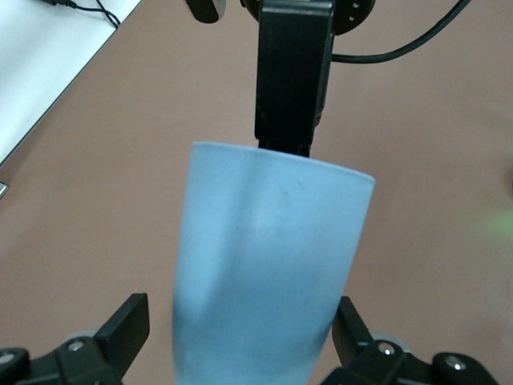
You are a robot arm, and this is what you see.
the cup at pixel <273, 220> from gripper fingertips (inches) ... 3.1
